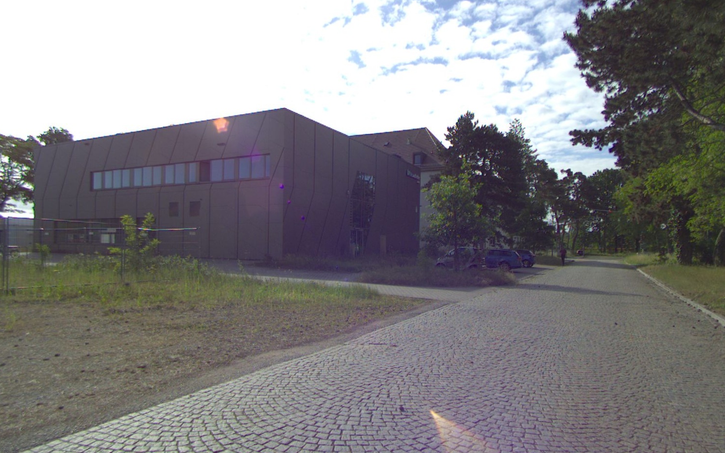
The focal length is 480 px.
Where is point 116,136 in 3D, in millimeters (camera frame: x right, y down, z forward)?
(-20872, -7368, 39640)

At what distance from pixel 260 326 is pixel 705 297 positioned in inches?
509

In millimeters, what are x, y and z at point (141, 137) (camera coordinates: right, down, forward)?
(-17988, -6974, 38065)

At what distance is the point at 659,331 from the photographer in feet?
29.8

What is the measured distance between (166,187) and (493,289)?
28.7 metres

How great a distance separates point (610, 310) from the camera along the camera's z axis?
11759 mm

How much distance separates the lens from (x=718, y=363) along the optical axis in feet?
22.3

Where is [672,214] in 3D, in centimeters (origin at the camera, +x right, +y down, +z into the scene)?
(2113, -73, 3475)

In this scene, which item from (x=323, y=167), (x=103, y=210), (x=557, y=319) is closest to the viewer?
(x=557, y=319)

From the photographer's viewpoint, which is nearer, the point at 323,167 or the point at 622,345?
the point at 622,345

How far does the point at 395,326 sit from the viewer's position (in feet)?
28.4

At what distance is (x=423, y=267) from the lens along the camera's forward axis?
20124 mm

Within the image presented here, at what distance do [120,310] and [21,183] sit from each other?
272 ft

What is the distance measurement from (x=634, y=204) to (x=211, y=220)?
31579 millimetres

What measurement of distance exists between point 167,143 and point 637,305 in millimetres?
33718

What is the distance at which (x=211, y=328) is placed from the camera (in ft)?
26.3

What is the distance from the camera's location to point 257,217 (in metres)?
32.8

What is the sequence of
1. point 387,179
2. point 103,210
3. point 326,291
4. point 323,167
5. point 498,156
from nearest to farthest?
point 326,291 < point 323,167 < point 103,210 < point 387,179 < point 498,156

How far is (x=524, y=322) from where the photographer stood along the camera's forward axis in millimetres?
9654

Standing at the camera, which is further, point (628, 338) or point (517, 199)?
point (517, 199)

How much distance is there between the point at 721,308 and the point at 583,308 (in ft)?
10.4

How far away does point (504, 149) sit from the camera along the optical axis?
6394cm

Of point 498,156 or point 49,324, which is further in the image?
point 498,156
